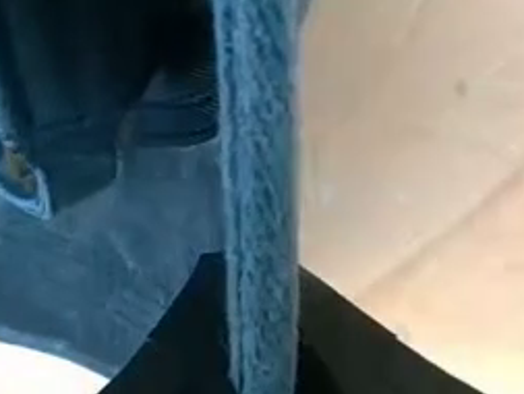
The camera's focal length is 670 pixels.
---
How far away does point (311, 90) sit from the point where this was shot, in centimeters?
18.6cm
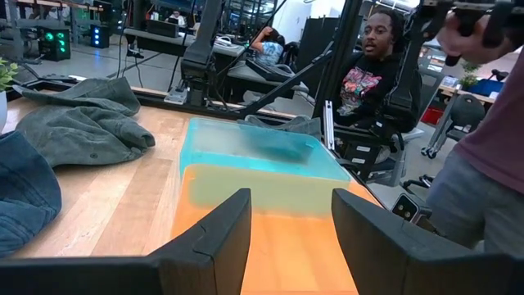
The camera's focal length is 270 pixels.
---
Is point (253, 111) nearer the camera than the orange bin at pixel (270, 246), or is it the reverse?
the orange bin at pixel (270, 246)
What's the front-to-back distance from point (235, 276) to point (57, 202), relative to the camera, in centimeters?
22.2cm
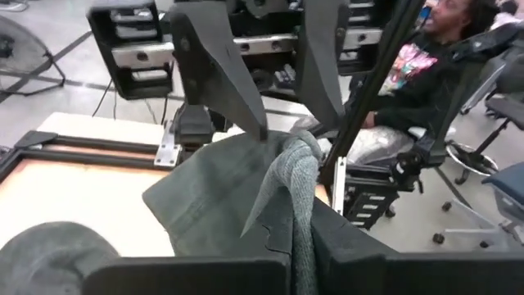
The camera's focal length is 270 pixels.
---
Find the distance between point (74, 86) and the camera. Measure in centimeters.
223.1cm
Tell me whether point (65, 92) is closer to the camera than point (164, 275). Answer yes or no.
no
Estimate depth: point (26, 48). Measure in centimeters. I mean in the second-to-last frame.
405.3cm
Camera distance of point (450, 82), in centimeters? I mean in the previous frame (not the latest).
432.3cm
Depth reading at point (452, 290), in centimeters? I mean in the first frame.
20.5cm
